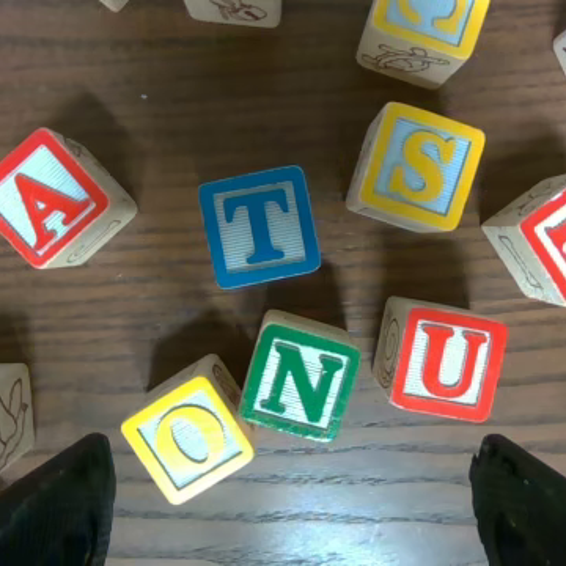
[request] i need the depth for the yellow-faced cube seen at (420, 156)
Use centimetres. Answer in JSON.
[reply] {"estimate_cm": 14.3}
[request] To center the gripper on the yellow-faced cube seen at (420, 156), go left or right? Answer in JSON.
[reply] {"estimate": "right"}
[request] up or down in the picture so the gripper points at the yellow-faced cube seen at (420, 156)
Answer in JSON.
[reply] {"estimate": "up"}
